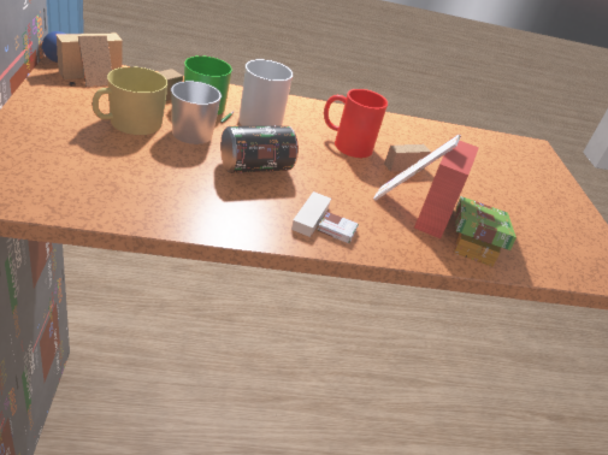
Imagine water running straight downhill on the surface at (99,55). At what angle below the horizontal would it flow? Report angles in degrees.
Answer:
64
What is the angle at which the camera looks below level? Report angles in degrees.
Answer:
37
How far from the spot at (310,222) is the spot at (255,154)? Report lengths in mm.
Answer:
146
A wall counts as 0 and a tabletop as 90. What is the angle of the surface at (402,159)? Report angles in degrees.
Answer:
1
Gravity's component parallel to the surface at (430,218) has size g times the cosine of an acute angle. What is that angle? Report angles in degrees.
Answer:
0
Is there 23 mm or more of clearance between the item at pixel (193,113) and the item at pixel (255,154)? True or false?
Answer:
true
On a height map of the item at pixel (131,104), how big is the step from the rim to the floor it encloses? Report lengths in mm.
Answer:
77
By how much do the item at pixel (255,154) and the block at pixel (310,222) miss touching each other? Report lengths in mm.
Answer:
64
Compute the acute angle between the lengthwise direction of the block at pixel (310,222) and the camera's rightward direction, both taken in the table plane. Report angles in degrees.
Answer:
69
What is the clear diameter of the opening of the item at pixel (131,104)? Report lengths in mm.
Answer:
91
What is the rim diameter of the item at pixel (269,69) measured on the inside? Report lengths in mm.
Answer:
81
